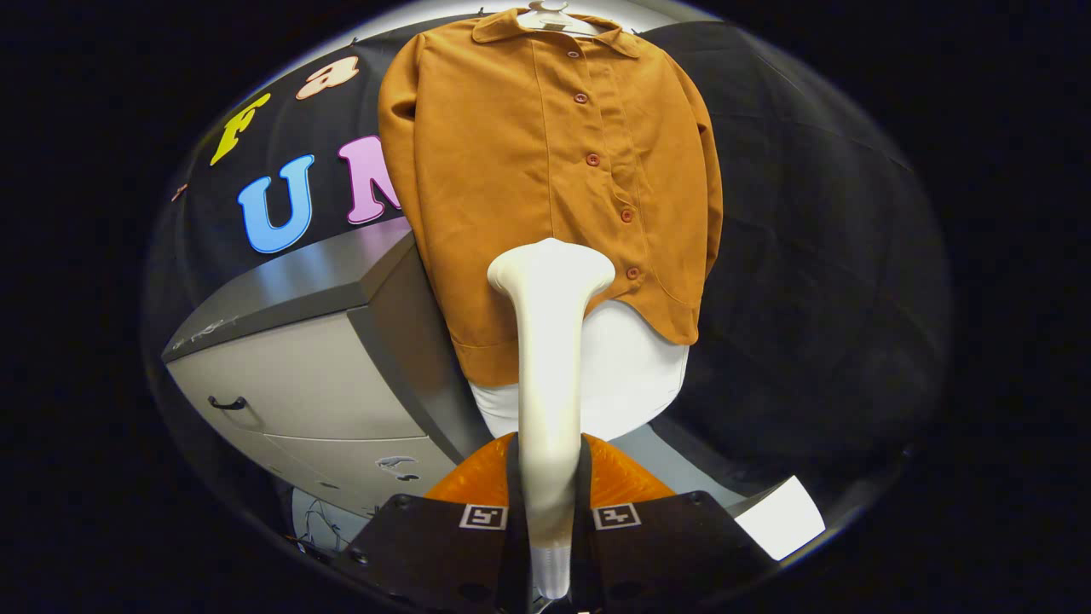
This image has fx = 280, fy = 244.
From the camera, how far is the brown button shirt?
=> Roughly 21.9 cm from the viewpoint.
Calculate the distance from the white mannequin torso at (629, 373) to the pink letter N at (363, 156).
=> Looks like 88.0 cm.
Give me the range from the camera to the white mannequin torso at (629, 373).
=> Close to 40.4 cm.
